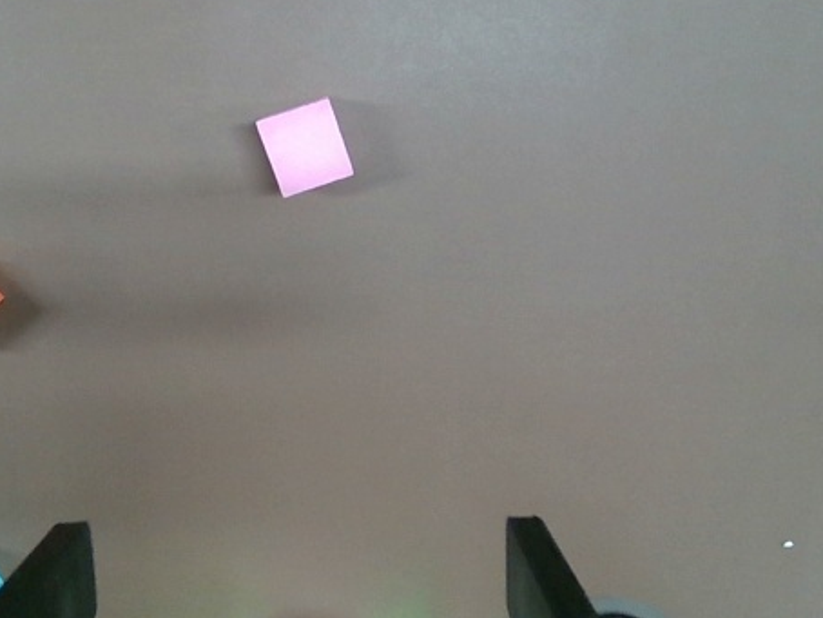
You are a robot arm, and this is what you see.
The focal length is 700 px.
Operator: sideways and vertical correction to aim the gripper at the pink block near (301, 138)?
Robot: Left by 22mm, up by 119mm
Operator: how far till the fingertips are even with the pink block near (301, 138)
Robot: ~395mm
